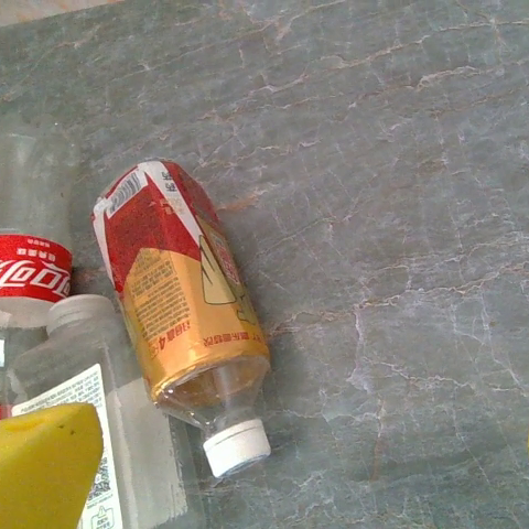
Q: With x growing to the right, is centre_x minus the red label @ (9, 265)'s x less than zero?
A: no
Q: The red label @ (9, 265) sits toward which compass direction, west or east, if this photo was taken with the camera level and looking north?
A: west
